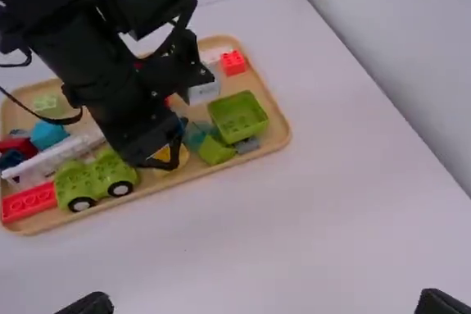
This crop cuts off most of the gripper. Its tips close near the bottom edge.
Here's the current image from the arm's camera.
The left-right offset of the green car with respect to the end effector is 8.6 inches to the left.
To line up with the tan tray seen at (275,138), the gripper must shift right.
Depth-wise, along the approach, the tan tray lies in front of the fingers by 14.4 inches.
